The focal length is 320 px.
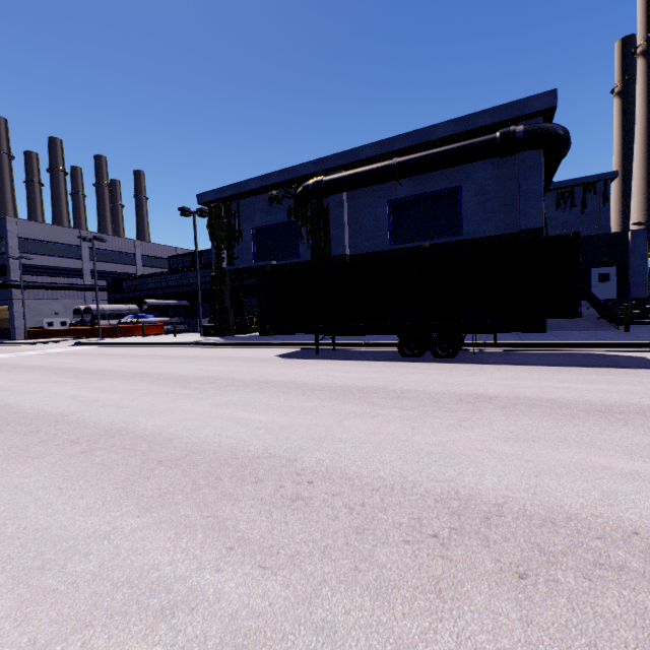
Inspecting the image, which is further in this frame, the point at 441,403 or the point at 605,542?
the point at 441,403

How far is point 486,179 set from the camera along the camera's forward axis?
16.4 meters

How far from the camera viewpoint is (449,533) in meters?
2.45

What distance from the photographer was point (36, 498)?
3230 mm

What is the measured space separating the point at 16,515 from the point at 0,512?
0.71ft

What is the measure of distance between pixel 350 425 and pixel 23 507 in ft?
12.2

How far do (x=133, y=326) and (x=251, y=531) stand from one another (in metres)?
35.8

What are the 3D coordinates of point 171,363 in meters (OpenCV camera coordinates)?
(-6.11, 1.51, 12.90)

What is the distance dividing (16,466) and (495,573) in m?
5.23

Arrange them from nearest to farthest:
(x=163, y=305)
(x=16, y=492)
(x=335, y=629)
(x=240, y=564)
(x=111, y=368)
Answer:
(x=335, y=629)
(x=240, y=564)
(x=16, y=492)
(x=111, y=368)
(x=163, y=305)

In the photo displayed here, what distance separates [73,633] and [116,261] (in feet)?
196

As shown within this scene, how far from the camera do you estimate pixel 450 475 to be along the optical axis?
328 cm

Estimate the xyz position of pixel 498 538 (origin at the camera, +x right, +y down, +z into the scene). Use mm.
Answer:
(1262, 1558, 2369)

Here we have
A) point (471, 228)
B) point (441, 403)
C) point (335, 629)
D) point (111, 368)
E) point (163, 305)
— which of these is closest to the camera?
point (335, 629)

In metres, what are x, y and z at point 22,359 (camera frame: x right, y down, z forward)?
(-16.15, 1.82, 17.38)

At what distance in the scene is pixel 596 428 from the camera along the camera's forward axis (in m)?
4.33

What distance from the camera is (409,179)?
18.2 m

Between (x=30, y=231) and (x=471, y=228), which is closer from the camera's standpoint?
(x=471, y=228)

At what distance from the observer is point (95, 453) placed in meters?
4.27

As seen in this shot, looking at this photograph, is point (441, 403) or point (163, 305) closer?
point (441, 403)

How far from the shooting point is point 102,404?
268 inches

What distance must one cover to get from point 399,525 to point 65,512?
2.98 metres

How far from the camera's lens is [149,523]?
274cm
